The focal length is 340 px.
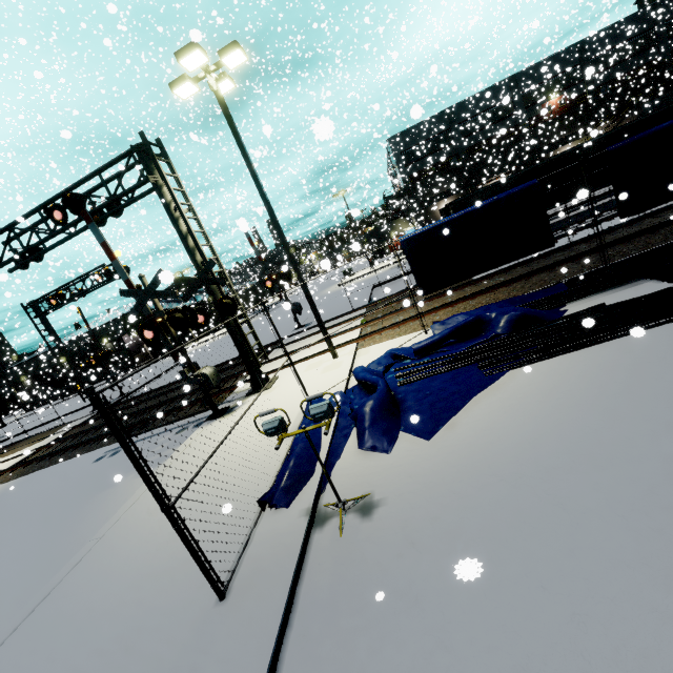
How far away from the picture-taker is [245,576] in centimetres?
441

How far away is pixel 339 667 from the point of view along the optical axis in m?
3.14

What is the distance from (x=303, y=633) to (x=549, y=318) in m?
7.69

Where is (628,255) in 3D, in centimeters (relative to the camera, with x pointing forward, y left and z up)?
(1005, -871, 243)

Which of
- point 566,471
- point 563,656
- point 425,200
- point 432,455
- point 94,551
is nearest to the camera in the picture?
point 563,656

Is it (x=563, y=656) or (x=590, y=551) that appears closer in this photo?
(x=563, y=656)

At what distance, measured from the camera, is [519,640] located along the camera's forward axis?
9.10ft

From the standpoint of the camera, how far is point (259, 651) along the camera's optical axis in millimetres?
3416

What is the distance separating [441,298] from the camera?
1414cm

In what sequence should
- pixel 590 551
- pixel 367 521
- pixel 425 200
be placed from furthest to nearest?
pixel 425 200, pixel 367 521, pixel 590 551

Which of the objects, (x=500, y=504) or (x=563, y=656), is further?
(x=500, y=504)

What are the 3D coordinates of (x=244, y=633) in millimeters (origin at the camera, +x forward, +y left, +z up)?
(3664, 1002, -3235)

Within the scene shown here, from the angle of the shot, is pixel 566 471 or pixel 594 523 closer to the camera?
pixel 594 523

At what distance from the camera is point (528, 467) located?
4379 millimetres

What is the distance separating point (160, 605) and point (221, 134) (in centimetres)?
1764

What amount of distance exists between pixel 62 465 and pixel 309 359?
12307 millimetres

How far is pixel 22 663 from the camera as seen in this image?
15.1 ft

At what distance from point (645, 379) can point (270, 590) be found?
5.99 meters

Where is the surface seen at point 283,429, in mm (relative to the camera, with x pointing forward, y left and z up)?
(4648, 734, -1286)

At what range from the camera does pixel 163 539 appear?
598 cm

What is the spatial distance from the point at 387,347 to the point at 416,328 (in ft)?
4.55

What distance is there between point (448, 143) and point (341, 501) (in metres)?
51.9

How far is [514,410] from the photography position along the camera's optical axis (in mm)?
5559
